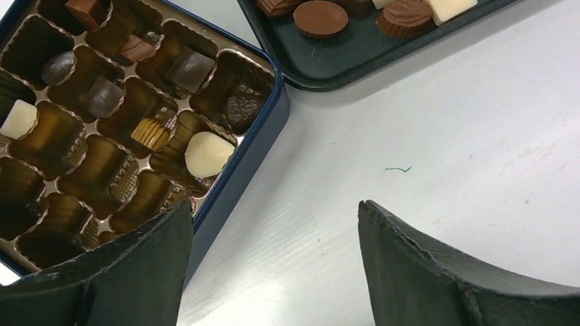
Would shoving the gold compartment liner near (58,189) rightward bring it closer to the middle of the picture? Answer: yes
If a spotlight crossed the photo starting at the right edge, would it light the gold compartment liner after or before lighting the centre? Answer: after
